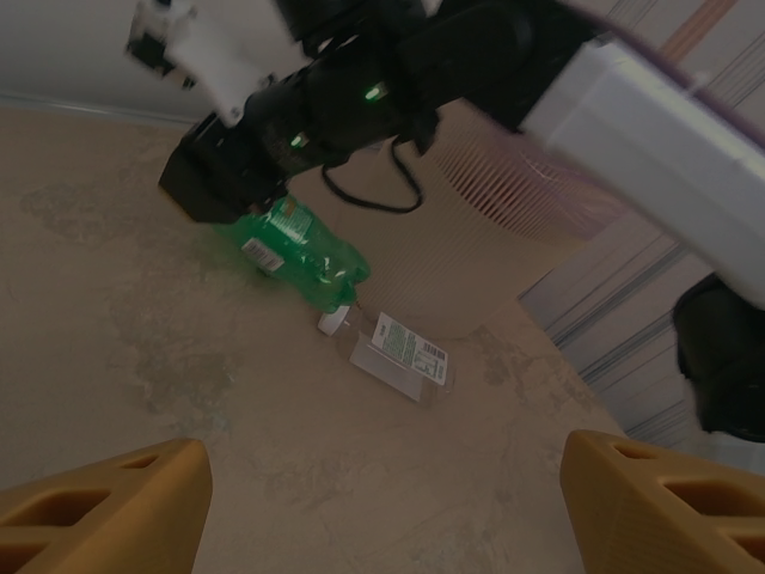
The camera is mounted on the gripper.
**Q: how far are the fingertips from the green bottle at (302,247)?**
~28.5 cm

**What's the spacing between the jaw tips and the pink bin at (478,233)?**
~38.6 cm

